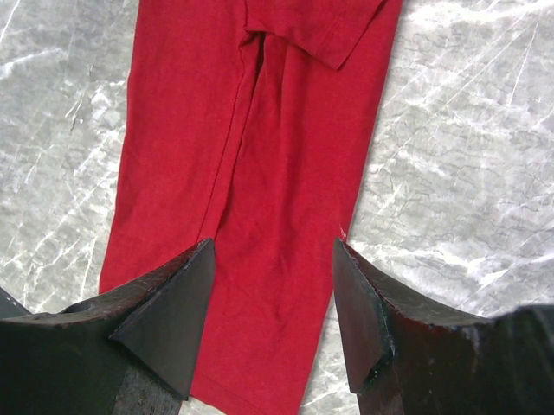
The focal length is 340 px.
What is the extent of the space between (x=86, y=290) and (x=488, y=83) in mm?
443

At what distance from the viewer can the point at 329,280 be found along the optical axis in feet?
0.95

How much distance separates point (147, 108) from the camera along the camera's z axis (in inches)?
12.64

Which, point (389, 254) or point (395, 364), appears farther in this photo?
point (389, 254)

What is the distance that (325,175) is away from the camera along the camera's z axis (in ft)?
0.91

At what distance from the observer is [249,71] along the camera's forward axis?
0.924 feet

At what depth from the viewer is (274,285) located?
0.31 m

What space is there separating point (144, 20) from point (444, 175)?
0.30 meters

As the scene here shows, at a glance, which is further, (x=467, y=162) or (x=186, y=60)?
(x=186, y=60)

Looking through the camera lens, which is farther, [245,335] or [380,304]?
[245,335]

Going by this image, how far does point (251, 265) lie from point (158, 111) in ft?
0.55

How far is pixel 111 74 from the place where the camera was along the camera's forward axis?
0.34 metres

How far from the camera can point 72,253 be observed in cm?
38.8

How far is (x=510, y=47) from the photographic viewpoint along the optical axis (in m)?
0.23

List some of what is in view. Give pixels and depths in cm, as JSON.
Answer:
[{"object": "flat t-shirt", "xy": [260, 165], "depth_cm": 29.5}]

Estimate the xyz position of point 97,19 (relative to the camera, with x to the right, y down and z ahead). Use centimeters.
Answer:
(-18.8, -18.8, 33.9)

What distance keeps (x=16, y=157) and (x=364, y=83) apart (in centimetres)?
40.5

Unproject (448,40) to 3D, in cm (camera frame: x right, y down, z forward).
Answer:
(12.1, -12.1, 24.6)
